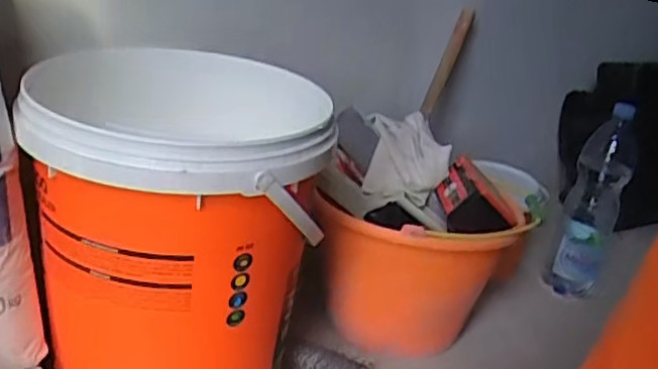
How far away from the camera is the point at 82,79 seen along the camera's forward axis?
2.650ft

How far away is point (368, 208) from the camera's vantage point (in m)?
0.976

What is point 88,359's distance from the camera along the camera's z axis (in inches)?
25.92

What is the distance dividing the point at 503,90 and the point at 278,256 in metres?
0.783

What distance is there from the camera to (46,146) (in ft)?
1.838

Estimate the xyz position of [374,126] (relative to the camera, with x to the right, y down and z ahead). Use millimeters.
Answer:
(68, -87, 991)

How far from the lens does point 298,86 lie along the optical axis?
0.973m

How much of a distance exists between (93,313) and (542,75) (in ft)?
3.393

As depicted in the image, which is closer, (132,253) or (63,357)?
(132,253)

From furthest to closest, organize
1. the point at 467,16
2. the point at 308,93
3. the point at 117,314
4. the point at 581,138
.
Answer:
the point at 581,138
the point at 467,16
the point at 308,93
the point at 117,314

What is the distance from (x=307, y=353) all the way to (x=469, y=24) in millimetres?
624

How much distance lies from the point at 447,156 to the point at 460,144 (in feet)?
0.906

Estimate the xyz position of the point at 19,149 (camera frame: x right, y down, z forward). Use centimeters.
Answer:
(-27.2, -3.1, 58.4)

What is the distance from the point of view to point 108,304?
0.616 meters

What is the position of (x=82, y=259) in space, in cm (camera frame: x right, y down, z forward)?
(-22.3, 6.8, 60.0)

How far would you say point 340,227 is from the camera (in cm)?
87.5

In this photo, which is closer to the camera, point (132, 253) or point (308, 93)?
point (132, 253)

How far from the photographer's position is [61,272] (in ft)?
2.058

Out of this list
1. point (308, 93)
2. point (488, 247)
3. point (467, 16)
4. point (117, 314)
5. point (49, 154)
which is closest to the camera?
point (49, 154)

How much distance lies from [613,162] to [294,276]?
615mm

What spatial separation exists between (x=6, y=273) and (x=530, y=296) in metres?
0.880

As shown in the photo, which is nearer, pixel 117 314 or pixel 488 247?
pixel 117 314

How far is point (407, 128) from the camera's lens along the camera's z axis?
96.2 centimetres
